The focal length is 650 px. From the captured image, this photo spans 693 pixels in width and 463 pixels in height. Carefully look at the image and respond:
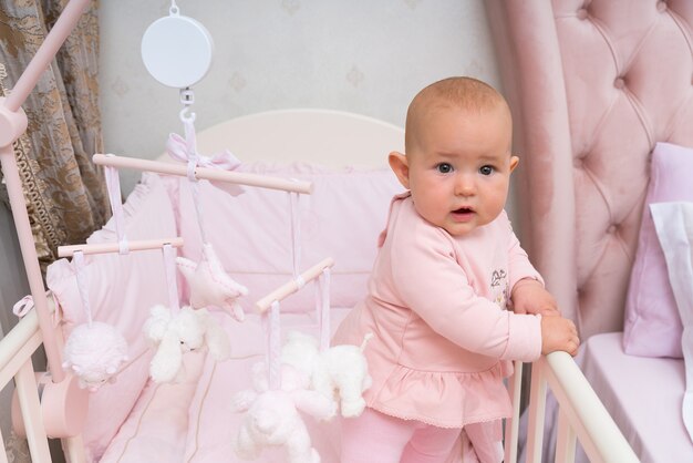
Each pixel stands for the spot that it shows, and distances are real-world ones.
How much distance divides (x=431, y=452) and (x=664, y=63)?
3.20ft

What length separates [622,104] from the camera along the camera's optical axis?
1.42 meters

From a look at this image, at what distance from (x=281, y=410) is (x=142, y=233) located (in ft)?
2.16

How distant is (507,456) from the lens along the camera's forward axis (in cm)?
105

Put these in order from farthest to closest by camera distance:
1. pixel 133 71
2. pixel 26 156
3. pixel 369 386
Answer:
1. pixel 133 71
2. pixel 26 156
3. pixel 369 386

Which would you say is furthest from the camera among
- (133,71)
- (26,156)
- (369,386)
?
(133,71)

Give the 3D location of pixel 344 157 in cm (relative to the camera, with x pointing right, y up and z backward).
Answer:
(0, 18, -156)

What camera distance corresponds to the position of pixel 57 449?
1397mm

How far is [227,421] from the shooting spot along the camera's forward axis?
1134 millimetres

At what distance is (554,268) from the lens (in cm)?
148

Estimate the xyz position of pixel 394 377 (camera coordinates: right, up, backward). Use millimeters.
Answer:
(67, -203, -908)

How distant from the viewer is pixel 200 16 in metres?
1.49

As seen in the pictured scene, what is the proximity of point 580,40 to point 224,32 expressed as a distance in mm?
792

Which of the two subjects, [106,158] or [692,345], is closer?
[106,158]

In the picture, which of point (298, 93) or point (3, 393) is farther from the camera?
point (298, 93)

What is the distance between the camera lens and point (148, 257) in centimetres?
132

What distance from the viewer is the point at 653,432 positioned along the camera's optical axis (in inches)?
46.1

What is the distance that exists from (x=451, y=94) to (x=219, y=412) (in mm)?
697

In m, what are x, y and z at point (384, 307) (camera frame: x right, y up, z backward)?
(0.05, -0.11, -0.92)

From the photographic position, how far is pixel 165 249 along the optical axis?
0.90 meters

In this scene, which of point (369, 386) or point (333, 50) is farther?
point (333, 50)

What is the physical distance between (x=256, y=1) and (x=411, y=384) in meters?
0.99

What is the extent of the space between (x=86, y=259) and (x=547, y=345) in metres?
0.73
